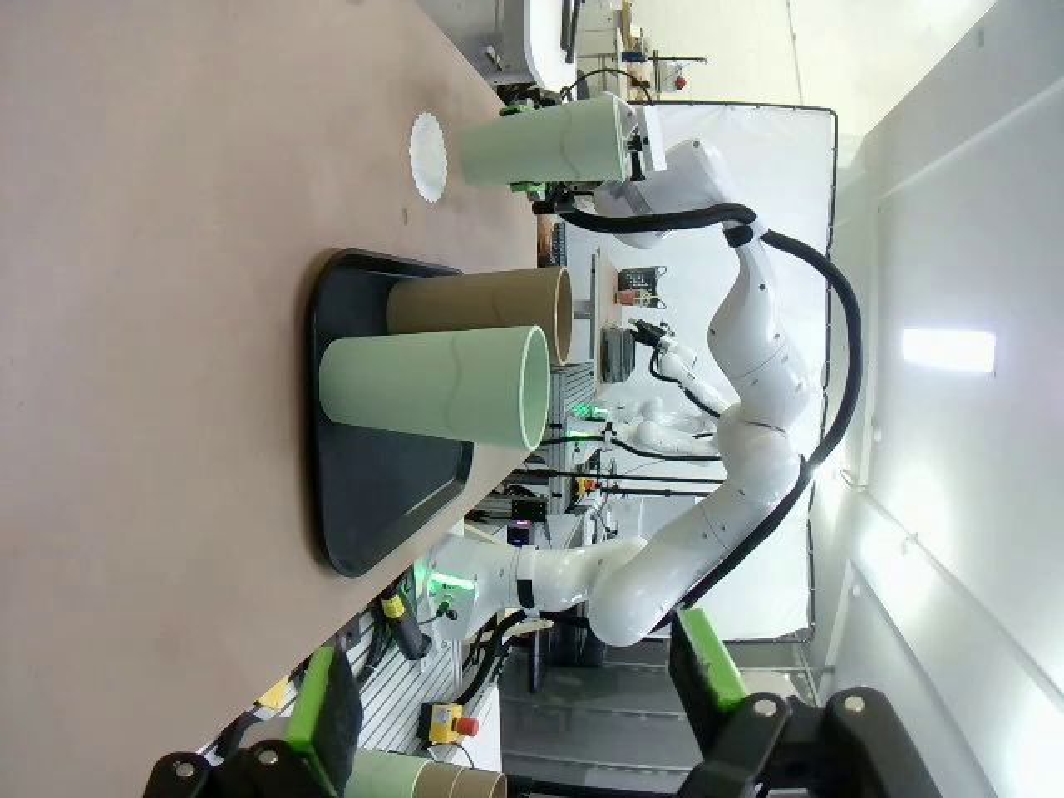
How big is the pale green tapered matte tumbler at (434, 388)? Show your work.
True span ≈ 16.3 cm
Opposite edges: (320, 388), (547, 388)
Span in the image = 547 - 320 = 227 px
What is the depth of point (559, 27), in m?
1.30
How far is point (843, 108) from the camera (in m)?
3.53
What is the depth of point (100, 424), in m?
0.23
